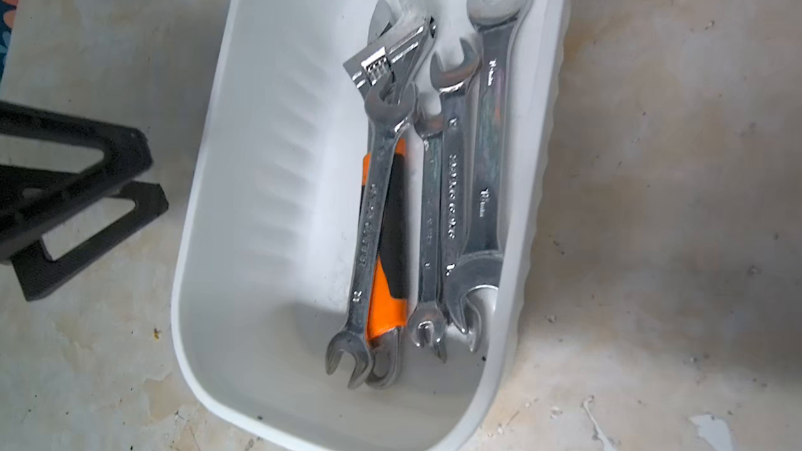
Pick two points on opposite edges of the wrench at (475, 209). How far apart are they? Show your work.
Physical size ≈ 15.5 cm
Edges: (462, 330), (499, 0)
Size in the image = √((499 - 462)² + (330 - 0)²) = 332 px
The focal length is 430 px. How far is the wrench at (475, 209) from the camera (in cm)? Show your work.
Depth = focal length · physical size / size in the image = 430 · 15.5 / 332 = 20.1 cm
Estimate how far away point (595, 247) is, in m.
0.191
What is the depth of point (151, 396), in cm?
29.7
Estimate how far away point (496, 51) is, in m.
0.212
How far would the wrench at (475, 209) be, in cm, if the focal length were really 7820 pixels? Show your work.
Depth = focal length · physical size / size in the image = 7820 · 15.5 / 332 = 365.1 cm
